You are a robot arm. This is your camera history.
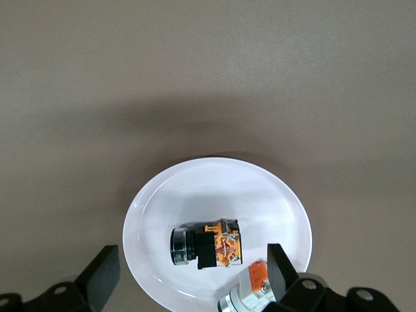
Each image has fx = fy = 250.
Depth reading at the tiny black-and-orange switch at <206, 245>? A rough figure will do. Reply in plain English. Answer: 0.24 meters or so.
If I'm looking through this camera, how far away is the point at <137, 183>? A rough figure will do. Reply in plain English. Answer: Depth: 0.26 meters.
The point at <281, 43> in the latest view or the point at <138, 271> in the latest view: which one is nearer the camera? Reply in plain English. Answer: It's the point at <281, 43> in the latest view.
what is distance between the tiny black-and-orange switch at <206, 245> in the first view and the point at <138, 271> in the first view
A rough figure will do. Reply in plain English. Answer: Roughly 0.09 meters.
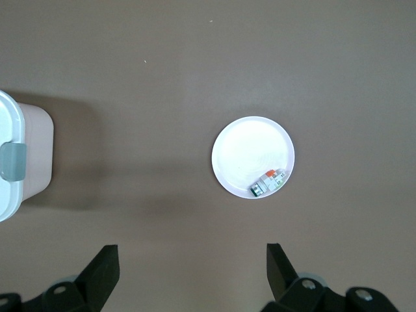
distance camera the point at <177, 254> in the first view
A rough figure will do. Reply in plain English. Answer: Estimated at 0.24 meters.
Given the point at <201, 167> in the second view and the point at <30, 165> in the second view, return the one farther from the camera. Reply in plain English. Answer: That's the point at <201, 167> in the second view.
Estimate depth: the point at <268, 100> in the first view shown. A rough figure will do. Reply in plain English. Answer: 0.23 meters, roughly.
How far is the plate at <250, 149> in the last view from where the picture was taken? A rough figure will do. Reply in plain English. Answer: Around 0.58 meters.
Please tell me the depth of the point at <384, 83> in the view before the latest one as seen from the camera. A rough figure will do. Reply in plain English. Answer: I'd estimate 0.22 meters.
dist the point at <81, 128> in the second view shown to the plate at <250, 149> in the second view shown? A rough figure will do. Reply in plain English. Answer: They're about 0.39 meters apart.
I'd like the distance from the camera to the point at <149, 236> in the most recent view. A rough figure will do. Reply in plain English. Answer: 0.60 meters from the camera.
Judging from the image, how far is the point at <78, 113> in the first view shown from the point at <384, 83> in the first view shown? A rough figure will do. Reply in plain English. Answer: My estimate is 0.28 meters.
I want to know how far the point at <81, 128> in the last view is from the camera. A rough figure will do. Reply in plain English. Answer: Close to 0.57 meters.
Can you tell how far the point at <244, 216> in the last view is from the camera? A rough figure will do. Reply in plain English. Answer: I'd estimate 0.60 meters.
